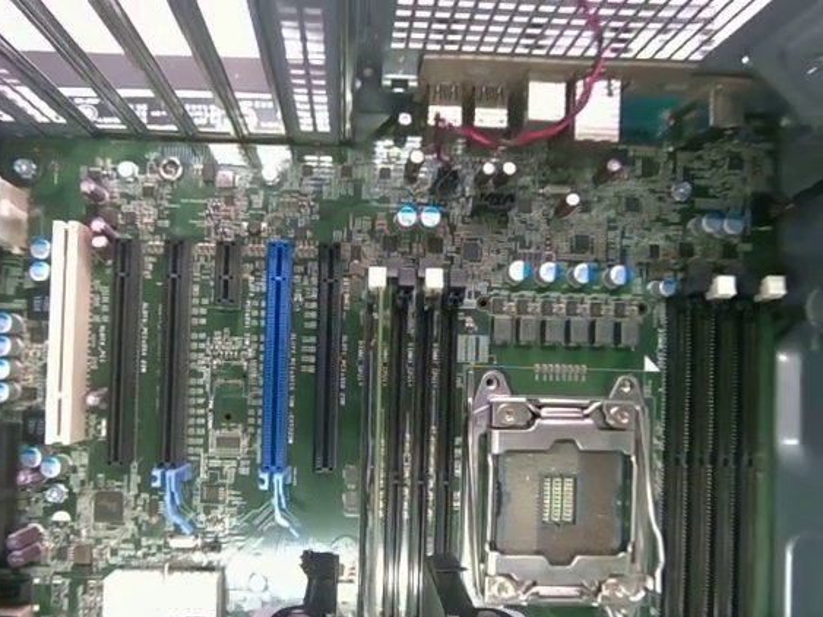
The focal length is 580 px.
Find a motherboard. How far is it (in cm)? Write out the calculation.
Position in the image: (389, 354)
Opposite edges: (20, 421), (761, 412)
Size in the image = √((761 − 20)² + (421 − 412)²) = 741 px
Physical size ≈ 30.3 cm
Distance from the camera = focal length × physical size / size in the image = 580 × 30.3 / 741 = 23.7 cm
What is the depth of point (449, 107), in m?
0.22
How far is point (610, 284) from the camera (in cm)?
23.4
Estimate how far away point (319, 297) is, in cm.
23.4
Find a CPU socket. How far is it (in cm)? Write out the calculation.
Position in the image: (557, 490)
Opposite edges: (559, 603), (568, 398)
Size in the image = √((568 − 559)² + (603 − 398)²) = 205 px
Physical size ≈ 8.3 cm
Distance from the camera = focal length × physical size / size in the image = 580 × 8.3 / 205 = 23.5 cm
